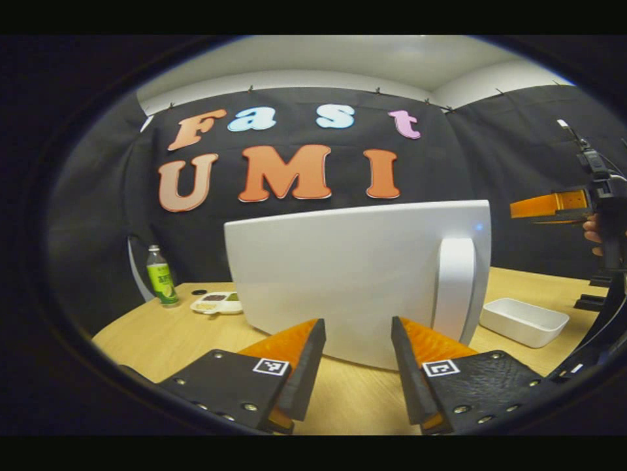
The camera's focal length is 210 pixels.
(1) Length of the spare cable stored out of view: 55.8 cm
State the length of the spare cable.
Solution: The spare cable is 55.8 cm long.
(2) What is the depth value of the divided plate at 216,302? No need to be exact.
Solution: Approximately 20 in.
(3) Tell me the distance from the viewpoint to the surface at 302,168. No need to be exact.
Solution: 33 in.
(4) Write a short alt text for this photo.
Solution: A fisheye view past two gripper fingers shows a white box-like object with a handle on a table, in front of a dark curtain with colourful letters.
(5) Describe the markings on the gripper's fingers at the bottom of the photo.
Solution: Each side of the gripper has a small square black-and-white marker on it.
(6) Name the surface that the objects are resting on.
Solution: A light wooden table
